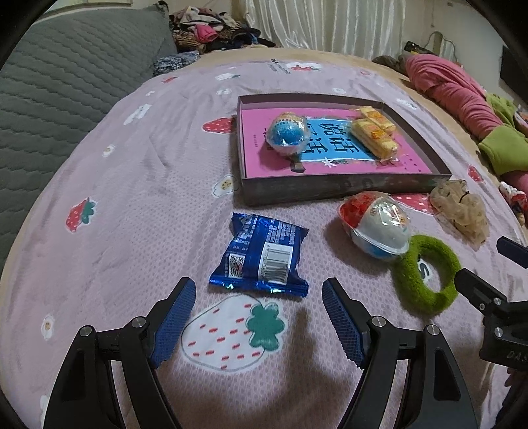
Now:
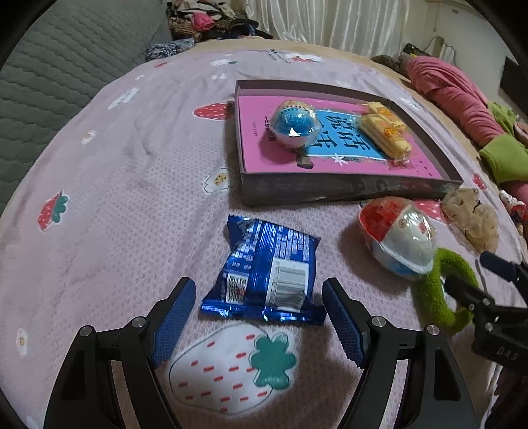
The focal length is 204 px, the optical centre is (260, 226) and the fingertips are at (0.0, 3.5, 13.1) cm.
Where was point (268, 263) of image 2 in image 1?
[260, 246]
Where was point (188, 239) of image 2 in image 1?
[200, 231]
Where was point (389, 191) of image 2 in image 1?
[374, 187]
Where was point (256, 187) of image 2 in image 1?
[255, 189]
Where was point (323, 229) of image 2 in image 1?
[312, 222]
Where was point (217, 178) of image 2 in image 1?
[223, 184]
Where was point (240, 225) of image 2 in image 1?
[241, 220]
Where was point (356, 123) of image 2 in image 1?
[348, 128]
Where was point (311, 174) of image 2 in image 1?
[299, 176]
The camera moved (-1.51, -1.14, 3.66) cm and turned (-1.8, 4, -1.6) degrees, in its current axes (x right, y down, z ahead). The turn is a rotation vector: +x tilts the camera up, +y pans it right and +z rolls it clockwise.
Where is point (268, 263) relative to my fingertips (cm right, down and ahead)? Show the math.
Match in image 1: (260, 246)
Lens distortion: small
With the camera's turn undone = (260, 246) rotated by (1.8, -4, 1.6) degrees = (245, 239)
Shift in y = 239 - 263 = -24 px
Pixels from centre = 239 - 226 = 13 px
Depth = (focal length * move down - pixels from centre * move ahead) / shift = (204 * (-1.14) - 13 * 3.66) / (-24) = (-232.56 - 47.58) / (-24) = -280.14 / (-24) = 11.7 cm
Right of the camera = (x - centre x) * depth / focal length = (268 - 260) * 11.7 / 204 = 0.5 cm
Down from the camera = (y - centre y) * depth / focal length = (263 - 226) * 11.7 / 204 = 2.1 cm
Offset = (right, down, depth) - fingertips = (0.5, 2.1, 11.7) - (0.0, 3.5, 13.1) = (0.5, -1.4, -1.4) cm
Would closing now pinch that exact spot? maybe
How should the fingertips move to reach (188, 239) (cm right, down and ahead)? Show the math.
Match in image 1: (200, 231)
Lens distortion: small
With the camera's turn undone = (200, 231) rotated by (1.8, -4, 1.6) degrees = (184, 223)
Shift in y = 223 - 239 = -16 px
Pixels from centre = 223 - 226 = -3 px
Depth = (focal length * move down - pixels from centre * move ahead) / shift = (204 * (-1.14) - (-3) * 3.66) / (-16) = (-232.56 - (-10.98)) / (-16) = -221.58 / (-16) = 13.8 cm
Right of the camera: about -5.2 cm
Down from the camera: about 0.9 cm
Offset = (right, down, depth) - fingertips = (-5.2, 0.9, 13.8) - (0.0, 3.5, 13.1) = (-5.2, -2.6, 0.7) cm
Would closing now pinch that exact spot? no
